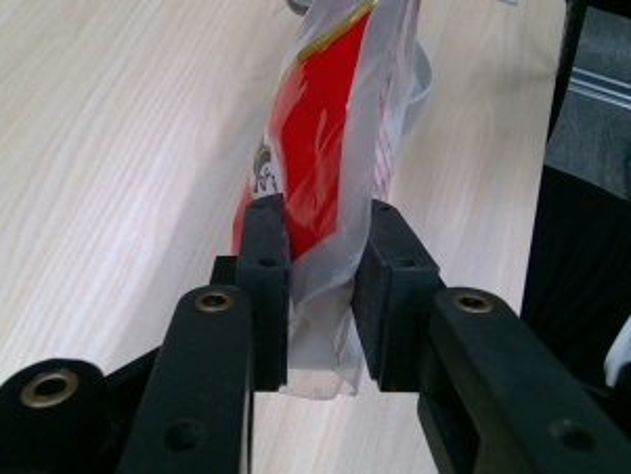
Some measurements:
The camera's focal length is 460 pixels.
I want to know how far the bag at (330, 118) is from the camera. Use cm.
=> 10.1 centimeters
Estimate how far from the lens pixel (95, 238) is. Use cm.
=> 31.5 centimeters
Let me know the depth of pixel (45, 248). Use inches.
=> 12.1 inches
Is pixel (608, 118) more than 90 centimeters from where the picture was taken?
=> Yes
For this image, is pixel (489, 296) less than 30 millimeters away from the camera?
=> No
